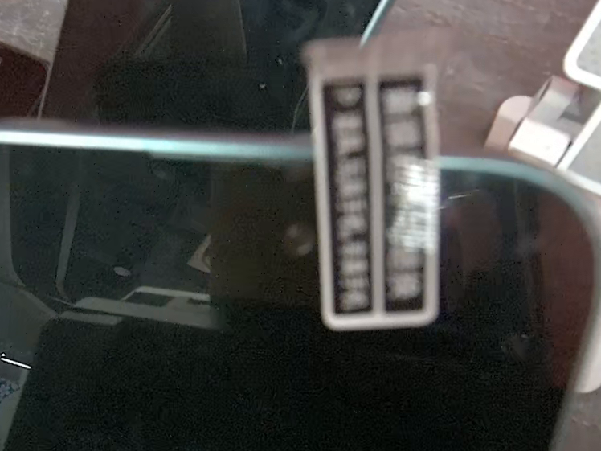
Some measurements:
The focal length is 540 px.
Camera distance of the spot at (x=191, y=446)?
around 58 millimetres
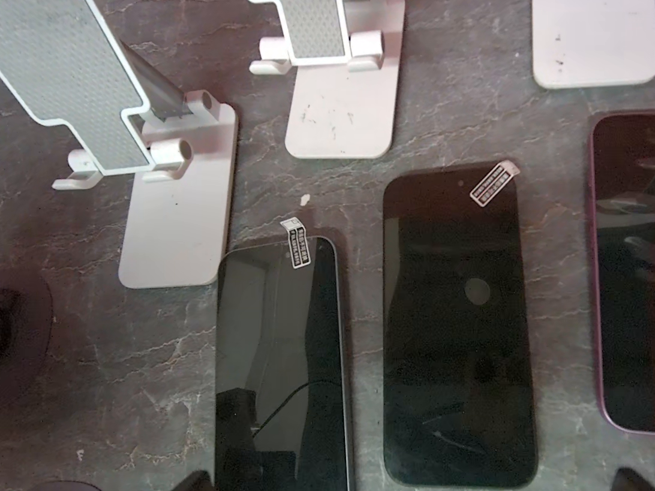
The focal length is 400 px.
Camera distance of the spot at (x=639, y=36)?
around 198 millimetres
